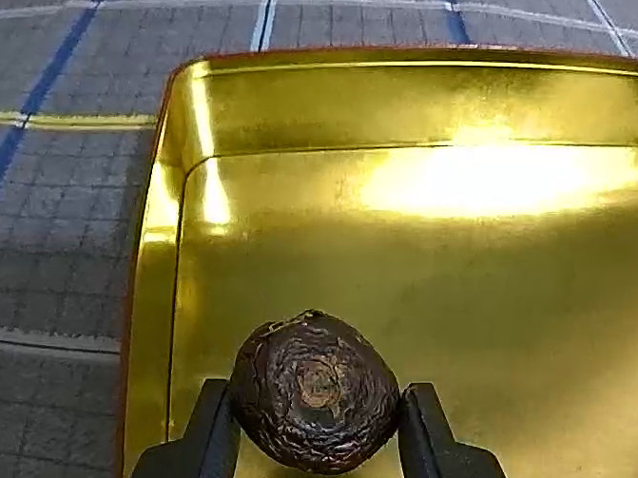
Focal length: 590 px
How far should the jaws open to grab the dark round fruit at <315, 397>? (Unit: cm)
3.3 centimeters
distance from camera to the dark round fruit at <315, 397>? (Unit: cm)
10.8 centimeters
